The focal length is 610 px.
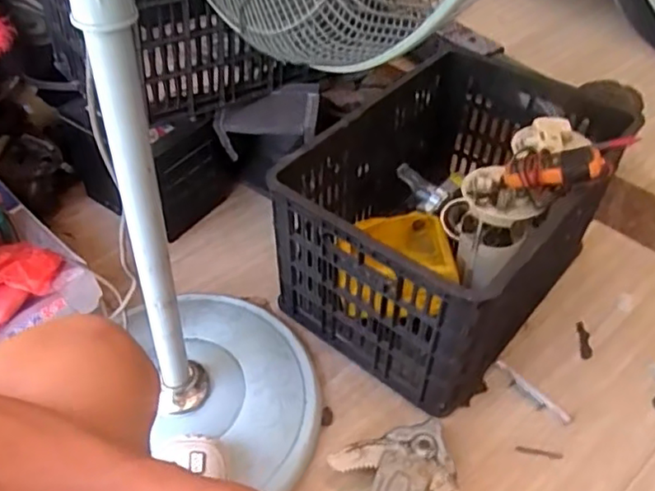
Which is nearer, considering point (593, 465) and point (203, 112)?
point (593, 465)

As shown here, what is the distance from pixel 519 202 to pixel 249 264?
1.493ft

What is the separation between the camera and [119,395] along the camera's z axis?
34.8cm

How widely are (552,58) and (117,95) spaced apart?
1.278 metres

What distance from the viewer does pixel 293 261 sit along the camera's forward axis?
88.6 centimetres

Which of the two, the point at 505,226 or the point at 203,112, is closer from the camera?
the point at 505,226

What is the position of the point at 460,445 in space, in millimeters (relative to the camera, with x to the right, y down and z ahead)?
(179, 269, 833)

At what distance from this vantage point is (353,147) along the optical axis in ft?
3.270

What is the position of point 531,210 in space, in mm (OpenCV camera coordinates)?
(275, -47, 846)

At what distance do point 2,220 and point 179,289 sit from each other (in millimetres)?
300

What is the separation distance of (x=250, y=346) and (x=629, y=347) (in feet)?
1.856

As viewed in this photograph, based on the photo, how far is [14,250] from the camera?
0.826m

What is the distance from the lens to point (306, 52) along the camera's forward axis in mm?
415

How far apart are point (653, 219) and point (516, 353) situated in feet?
1.388

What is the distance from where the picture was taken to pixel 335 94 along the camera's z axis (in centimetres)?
110.0

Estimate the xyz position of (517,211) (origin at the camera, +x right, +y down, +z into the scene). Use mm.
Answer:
(258, -47, 849)

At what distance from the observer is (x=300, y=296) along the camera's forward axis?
931mm

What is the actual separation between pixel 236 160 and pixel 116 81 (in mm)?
648

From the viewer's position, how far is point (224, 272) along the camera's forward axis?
1043 mm

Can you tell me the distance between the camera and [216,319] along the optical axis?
914 mm

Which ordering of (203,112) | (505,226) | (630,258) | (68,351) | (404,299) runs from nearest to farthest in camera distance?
1. (68,351)
2. (404,299)
3. (505,226)
4. (203,112)
5. (630,258)

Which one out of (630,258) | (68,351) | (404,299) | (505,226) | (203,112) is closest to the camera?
(68,351)

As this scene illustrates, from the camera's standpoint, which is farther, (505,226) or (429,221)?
(429,221)
